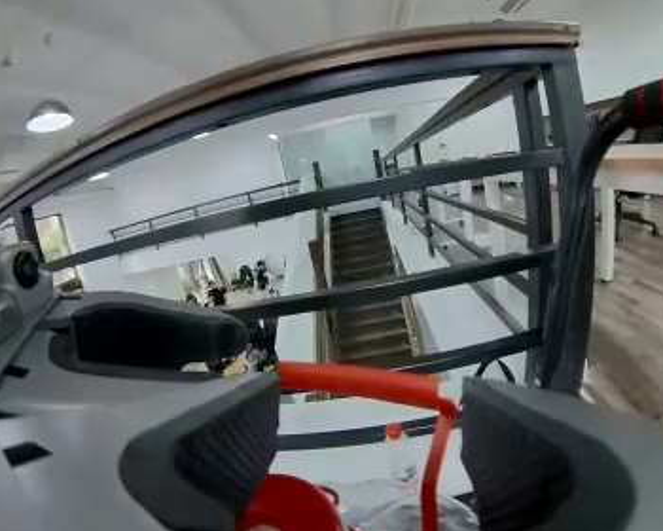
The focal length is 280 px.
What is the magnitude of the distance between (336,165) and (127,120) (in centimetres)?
656.2

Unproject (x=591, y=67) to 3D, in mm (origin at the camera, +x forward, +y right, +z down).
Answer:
(2701, 3971, -3007)

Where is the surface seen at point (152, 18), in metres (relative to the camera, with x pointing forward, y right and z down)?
(2.751, -2.542, -3.241)

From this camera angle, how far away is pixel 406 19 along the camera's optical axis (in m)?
3.63

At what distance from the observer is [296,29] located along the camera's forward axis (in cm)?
397.0

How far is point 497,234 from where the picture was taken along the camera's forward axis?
1168 mm

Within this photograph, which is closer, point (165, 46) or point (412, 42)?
point (412, 42)

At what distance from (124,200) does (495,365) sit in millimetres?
8523

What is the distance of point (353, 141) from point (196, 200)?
13.481 feet

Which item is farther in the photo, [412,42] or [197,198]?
[197,198]

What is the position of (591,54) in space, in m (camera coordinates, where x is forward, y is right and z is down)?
(2.585, 3.923, -3.179)

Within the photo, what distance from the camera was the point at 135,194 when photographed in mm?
6525

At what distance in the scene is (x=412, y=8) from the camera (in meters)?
3.35

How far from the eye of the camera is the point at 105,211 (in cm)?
639.7

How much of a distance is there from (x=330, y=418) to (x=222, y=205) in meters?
6.84

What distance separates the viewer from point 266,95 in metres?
0.41

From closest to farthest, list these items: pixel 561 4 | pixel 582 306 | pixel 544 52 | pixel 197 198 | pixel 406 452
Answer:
pixel 544 52 < pixel 582 306 < pixel 406 452 < pixel 561 4 < pixel 197 198

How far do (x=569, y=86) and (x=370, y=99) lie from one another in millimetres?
6072

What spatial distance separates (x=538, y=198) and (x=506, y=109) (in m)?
5.95

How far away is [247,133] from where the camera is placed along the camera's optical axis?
5.97 metres

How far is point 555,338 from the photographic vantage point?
11.27 inches

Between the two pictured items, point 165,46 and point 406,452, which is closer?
point 406,452

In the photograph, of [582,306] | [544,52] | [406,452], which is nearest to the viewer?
[544,52]
